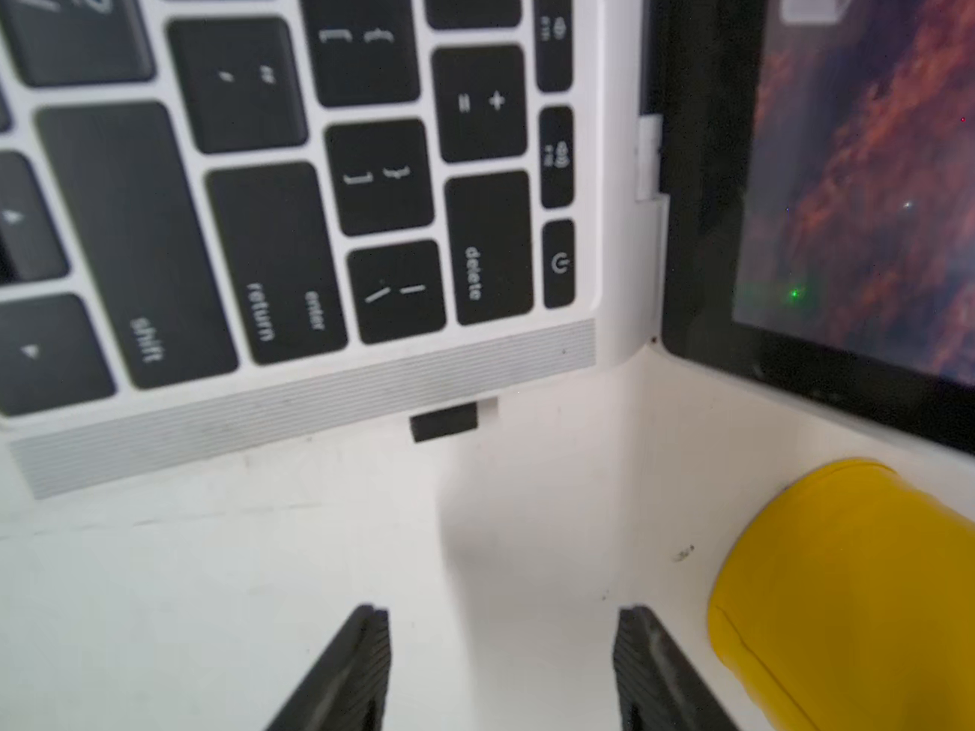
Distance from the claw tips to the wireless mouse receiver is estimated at 4.0 centimetres.
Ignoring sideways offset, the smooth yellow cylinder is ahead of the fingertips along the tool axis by 2.7 centimetres.
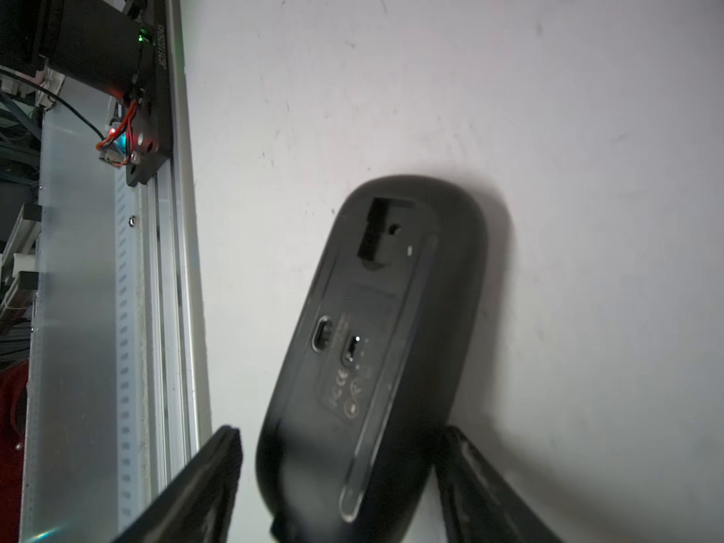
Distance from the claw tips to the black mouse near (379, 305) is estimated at 4.5 centimetres.
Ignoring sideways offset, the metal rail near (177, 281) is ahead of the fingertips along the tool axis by 12.1 centimetres.
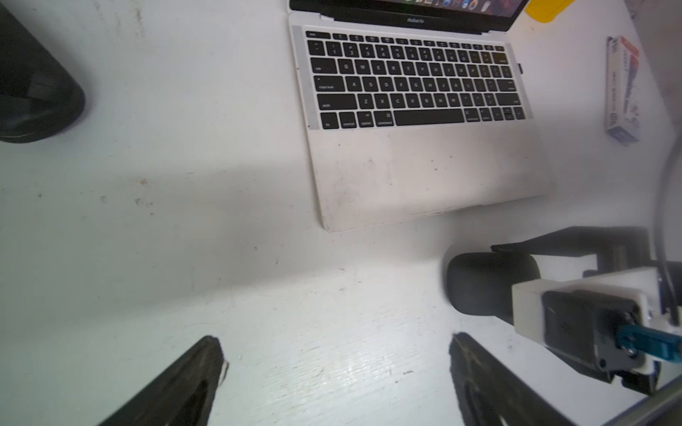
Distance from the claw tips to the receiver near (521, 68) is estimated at 41.3 centimetres.
